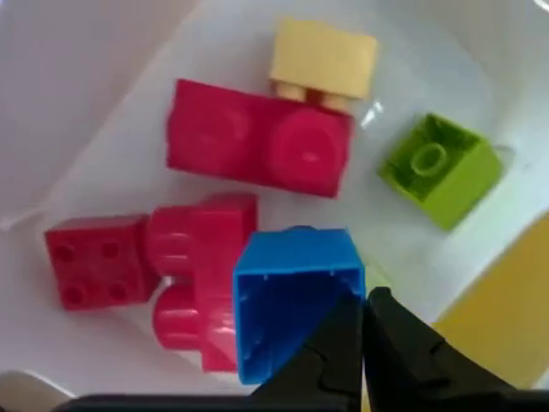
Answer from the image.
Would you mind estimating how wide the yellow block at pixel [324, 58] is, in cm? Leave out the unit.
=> 1.9
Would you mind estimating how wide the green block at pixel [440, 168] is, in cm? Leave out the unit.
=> 3.7
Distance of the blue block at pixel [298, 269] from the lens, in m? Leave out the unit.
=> 0.105
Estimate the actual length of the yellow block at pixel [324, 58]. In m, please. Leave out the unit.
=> 0.031
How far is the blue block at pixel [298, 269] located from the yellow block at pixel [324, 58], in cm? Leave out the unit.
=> 6.9
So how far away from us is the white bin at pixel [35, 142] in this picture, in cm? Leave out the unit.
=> 13.5
